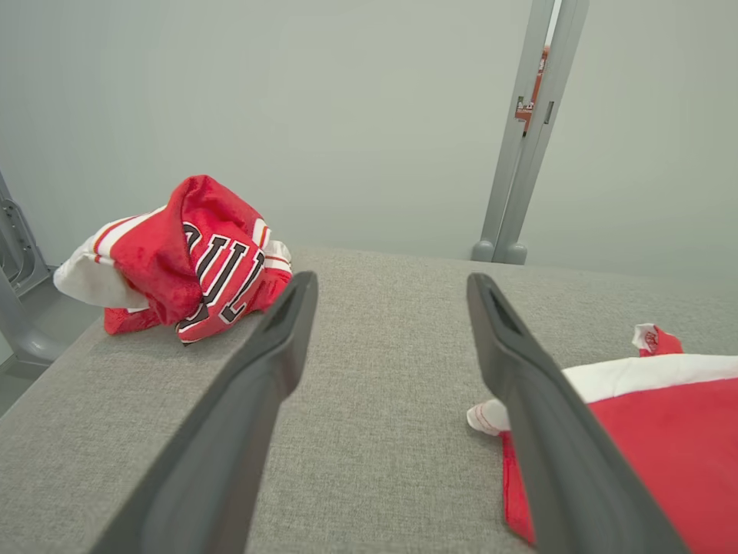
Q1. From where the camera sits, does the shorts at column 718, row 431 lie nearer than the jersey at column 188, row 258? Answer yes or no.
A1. yes

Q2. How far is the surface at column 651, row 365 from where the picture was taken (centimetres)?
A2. about 21.7 cm

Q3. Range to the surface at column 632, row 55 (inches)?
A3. about 20.5 in

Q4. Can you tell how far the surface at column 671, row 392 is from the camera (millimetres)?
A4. about 210 mm

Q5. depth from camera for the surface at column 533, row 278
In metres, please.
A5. about 0.392 m

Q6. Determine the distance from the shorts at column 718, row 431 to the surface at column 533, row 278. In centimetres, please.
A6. about 21.4 cm

